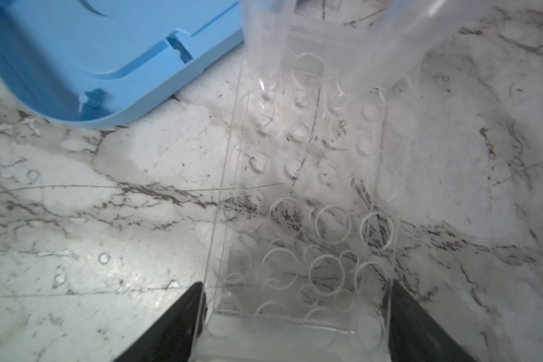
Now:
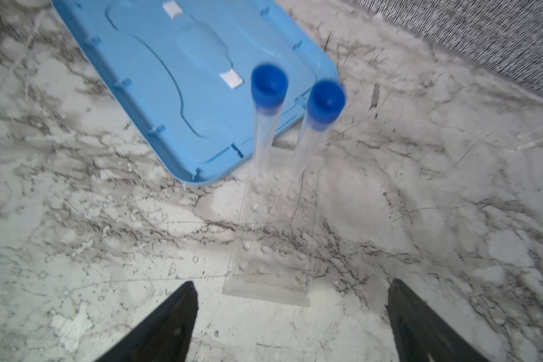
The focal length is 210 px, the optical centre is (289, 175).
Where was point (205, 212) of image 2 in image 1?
[117, 167]
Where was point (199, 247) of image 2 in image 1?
[111, 235]
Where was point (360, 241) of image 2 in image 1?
[427, 224]
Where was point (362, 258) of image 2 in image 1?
[428, 254]
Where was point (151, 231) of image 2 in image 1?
[10, 205]
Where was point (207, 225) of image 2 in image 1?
[124, 192]
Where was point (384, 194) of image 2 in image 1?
[483, 131]
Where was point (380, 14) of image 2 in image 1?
out of view
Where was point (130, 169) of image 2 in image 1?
out of view
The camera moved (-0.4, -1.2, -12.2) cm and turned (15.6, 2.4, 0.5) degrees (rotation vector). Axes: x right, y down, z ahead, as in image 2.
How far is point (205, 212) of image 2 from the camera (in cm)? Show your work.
Match in image 1: (117, 167)
Lens distortion: small
With the camera's turn undone = (117, 167) rotated by (-15.6, -2.4, -0.5) degrees = (97, 228)
Disparity in x = 97 − 205 = -108 px
Pixels from centre = 97 − 289 = -192 px
Depth = (focal length × move right − pixels from centre × move ahead) ÷ disparity = (210 × (-0.4) − (-192) × (-12.2)) ÷ (-108) = (-84 − 2342.4) ÷ (-108) = -2426.4 ÷ (-108) = 22.5 cm
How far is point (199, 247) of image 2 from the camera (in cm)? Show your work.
Match in image 1: (111, 235)
Lens distortion: small
With the camera's turn undone = (111, 235) rotated by (-15.6, -2.4, -0.5) degrees = (71, 310)
Disparity in x = 71 − 199 = -128 px
Pixels from centre = 71 − 289 = -218 px
Depth = (focal length × move right − pixels from centre × move ahead) ÷ disparity = (210 × (-0.4) − (-218) × (-12.2)) ÷ (-128) = (-84 − 2659.6) ÷ (-128) = -2743.6 ÷ (-128) = 21.4 cm
